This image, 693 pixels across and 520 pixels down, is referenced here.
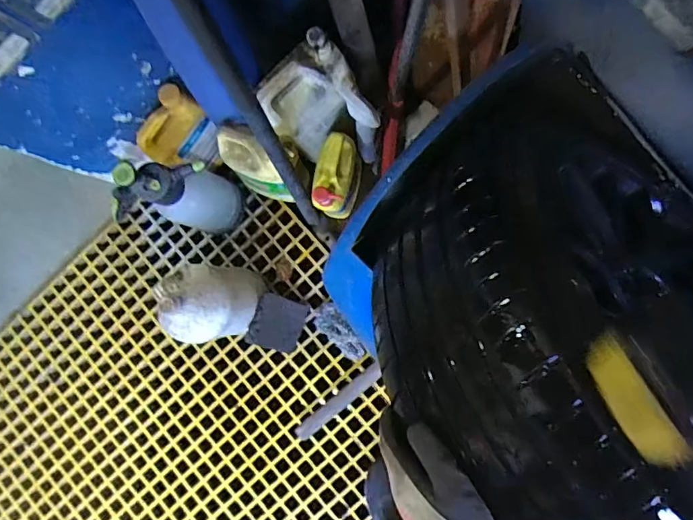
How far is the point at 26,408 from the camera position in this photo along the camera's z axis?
1.258 meters

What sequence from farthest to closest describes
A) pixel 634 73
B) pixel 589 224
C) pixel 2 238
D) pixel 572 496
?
1. pixel 2 238
2. pixel 634 73
3. pixel 589 224
4. pixel 572 496

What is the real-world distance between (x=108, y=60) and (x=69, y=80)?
0.071 m

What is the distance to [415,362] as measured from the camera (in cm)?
48.3

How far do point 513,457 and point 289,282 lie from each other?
0.775 meters

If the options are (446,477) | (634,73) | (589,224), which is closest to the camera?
(446,477)

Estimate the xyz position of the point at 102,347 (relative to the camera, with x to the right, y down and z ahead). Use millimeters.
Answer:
(-167, 61, 349)

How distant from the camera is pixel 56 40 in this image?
770 mm

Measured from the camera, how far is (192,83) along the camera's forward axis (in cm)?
85.8

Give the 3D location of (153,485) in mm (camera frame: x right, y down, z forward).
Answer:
(-101, 120, 265)

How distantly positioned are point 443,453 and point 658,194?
558mm

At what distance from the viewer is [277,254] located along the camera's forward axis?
3.757 ft

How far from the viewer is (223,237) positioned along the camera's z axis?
118.9 centimetres

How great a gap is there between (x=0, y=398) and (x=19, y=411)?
0.055 m

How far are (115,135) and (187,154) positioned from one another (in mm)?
135

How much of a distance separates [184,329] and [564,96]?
0.760 metres

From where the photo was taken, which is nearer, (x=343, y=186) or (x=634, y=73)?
(x=634, y=73)

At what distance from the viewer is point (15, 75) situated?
76.5cm

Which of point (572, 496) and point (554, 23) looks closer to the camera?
point (572, 496)

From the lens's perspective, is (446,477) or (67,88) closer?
(446,477)

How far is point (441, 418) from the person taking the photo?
45.9 cm

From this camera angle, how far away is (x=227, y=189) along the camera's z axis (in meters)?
1.119

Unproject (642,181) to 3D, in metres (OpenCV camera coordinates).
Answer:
(0.452, -0.119, 0.717)
